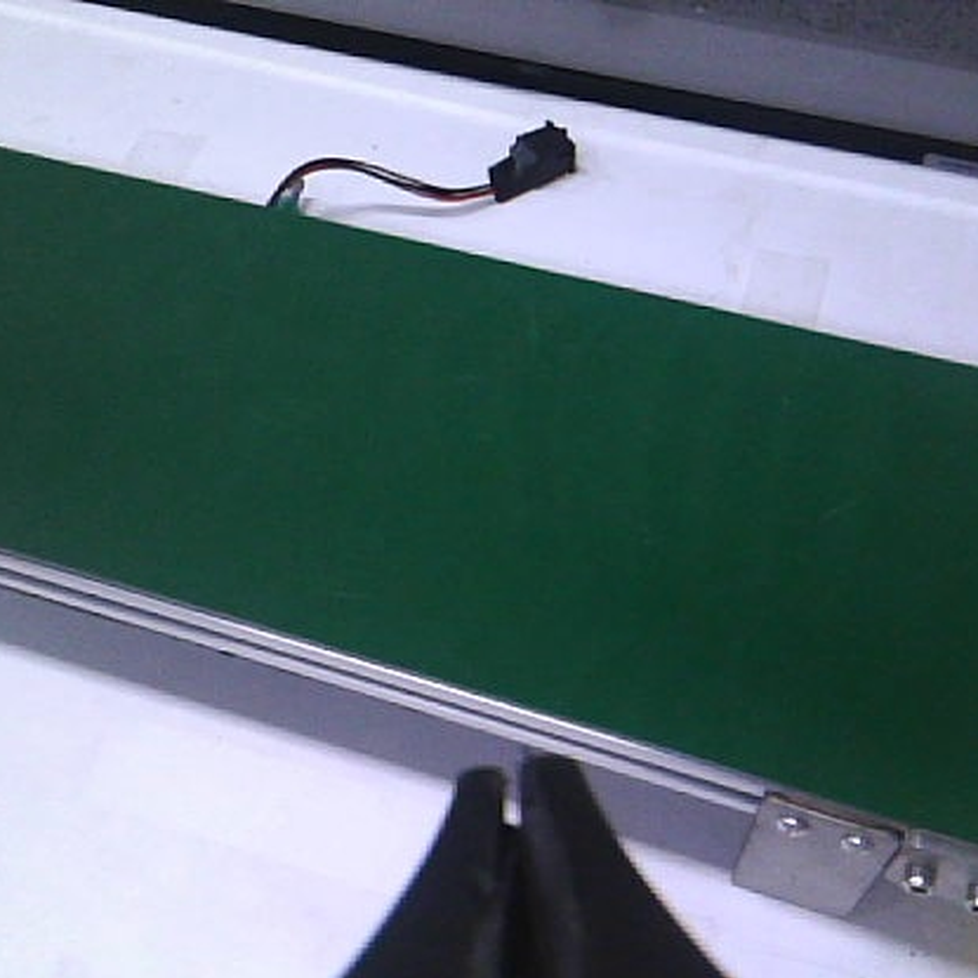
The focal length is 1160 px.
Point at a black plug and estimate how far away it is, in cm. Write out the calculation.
Pixel: (540, 159)
Edge pixels: (492, 181), (570, 142)
Size in the image = sqrt((570 - 492)^2 + (181 - 142)^2) = 87 px
Physical size: about 3.8 cm
Distance from the camera = focal length * physical size / size in the image = 1160 * 3.8 / 87 = 50.7 cm
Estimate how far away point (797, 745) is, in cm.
28.9
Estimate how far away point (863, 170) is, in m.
0.496
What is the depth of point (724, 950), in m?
0.329
